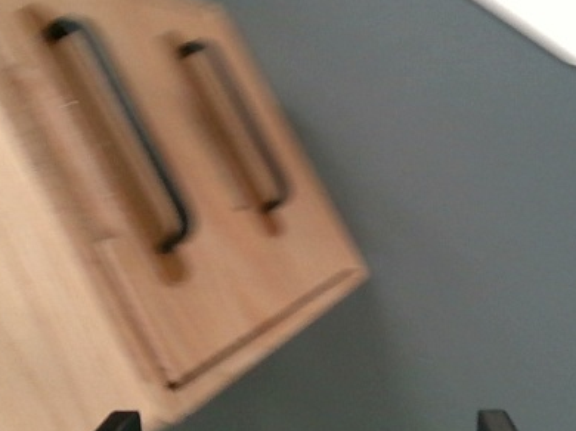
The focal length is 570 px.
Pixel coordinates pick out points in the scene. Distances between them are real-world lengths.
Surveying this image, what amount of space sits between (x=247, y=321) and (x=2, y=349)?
15.4 cm

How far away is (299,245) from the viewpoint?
0.535 meters

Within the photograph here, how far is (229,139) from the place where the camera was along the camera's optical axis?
51.4cm

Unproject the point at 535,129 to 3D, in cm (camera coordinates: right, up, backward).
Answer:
(22.9, 8.0, -51.0)

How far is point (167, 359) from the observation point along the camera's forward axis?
1.085 ft

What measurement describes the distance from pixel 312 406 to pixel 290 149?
1.007 feet

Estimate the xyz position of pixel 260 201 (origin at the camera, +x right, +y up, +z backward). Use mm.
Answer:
(-24, 12, -514)

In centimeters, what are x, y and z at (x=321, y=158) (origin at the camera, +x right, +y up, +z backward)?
(3.6, 6.1, -61.3)

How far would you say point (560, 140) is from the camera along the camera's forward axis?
502 mm

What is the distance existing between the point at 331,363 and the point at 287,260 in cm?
20.2

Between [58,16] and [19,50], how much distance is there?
54 millimetres

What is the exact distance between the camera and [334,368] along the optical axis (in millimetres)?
652

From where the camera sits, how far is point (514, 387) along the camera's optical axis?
1.843ft

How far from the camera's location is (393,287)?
0.602 metres

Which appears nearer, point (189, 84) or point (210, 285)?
point (210, 285)

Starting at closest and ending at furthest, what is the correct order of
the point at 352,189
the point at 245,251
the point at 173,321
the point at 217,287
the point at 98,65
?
the point at 173,321
the point at 98,65
the point at 217,287
the point at 245,251
the point at 352,189

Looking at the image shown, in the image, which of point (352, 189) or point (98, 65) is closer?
point (98, 65)

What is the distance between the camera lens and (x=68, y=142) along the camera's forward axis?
35.0cm

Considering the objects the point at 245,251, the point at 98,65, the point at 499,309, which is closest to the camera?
the point at 98,65

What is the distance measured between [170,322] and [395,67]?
1.141ft

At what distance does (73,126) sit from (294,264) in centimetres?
23.1

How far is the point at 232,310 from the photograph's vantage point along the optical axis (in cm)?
40.1

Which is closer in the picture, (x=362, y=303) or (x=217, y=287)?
(x=217, y=287)
